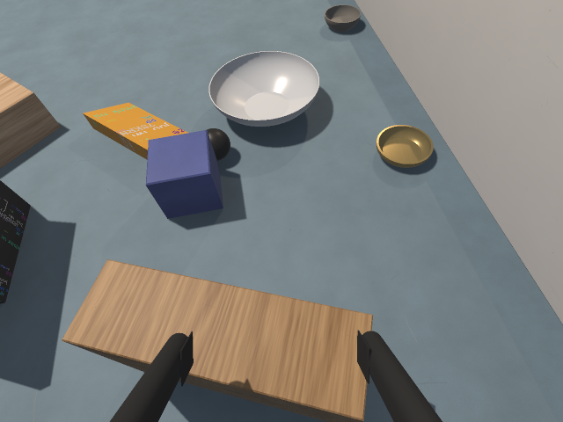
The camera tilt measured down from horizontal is 56°.
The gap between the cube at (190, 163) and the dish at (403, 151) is 0.19 metres.
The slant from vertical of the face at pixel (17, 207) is 0°.
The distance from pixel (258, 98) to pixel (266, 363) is 0.39 metres.
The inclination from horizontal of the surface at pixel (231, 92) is 33°.
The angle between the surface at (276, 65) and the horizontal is 47°.
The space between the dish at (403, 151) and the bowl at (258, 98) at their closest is 0.09 metres.
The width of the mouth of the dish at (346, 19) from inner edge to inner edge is 0.06 metres.
